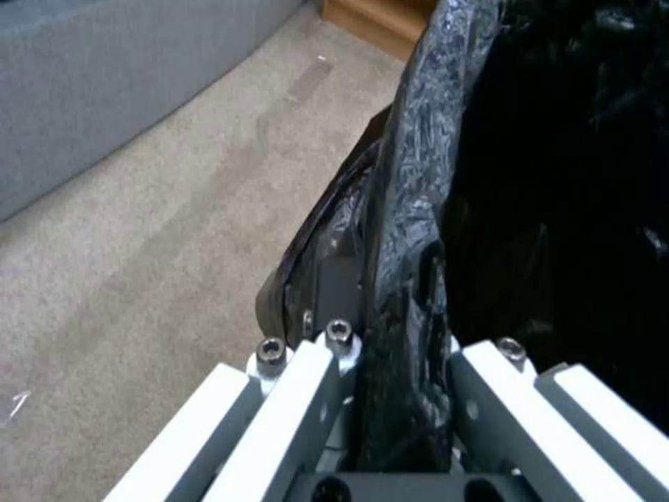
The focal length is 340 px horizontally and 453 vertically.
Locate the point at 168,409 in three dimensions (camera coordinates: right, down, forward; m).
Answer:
(-0.179, 0.130, 0.371)

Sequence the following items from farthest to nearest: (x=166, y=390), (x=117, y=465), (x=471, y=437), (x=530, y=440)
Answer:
1. (x=166, y=390)
2. (x=117, y=465)
3. (x=471, y=437)
4. (x=530, y=440)

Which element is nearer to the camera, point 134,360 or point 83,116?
point 134,360

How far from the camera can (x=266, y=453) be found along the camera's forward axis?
0.06m

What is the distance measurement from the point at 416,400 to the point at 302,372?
0.03 m

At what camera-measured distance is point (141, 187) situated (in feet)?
1.73

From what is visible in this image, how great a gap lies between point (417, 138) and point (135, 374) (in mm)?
399

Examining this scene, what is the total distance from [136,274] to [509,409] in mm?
481

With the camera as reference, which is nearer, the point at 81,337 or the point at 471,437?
the point at 471,437

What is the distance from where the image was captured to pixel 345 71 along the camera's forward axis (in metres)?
0.88

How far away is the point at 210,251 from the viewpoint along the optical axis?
1.642 feet

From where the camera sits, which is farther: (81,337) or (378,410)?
(81,337)

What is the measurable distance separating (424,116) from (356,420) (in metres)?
0.07

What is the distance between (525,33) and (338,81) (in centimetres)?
73.4

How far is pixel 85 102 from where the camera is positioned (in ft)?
1.55

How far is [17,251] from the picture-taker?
0.42m

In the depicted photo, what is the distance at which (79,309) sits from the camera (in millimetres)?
404

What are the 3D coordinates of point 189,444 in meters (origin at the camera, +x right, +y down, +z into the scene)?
(-0.029, 0.029, 0.069)

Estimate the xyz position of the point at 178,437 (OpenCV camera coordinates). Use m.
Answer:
(-0.032, 0.029, 0.070)

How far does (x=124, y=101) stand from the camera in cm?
52.8

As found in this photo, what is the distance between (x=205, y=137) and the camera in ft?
2.05

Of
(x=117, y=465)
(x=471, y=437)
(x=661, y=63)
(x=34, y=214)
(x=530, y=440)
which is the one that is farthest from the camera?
(x=34, y=214)

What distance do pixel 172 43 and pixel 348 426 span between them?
626 millimetres
